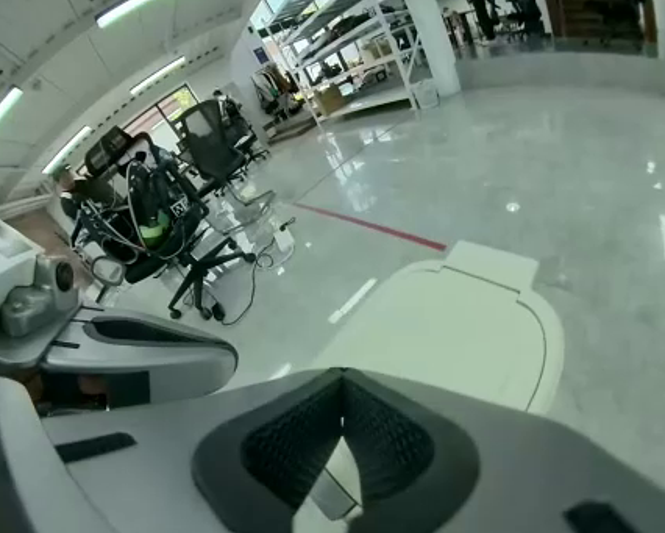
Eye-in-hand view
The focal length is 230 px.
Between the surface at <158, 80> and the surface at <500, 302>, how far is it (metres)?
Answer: 6.24
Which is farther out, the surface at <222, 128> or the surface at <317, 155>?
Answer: surface at <317, 155>
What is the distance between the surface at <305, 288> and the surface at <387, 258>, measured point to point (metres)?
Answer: 0.37
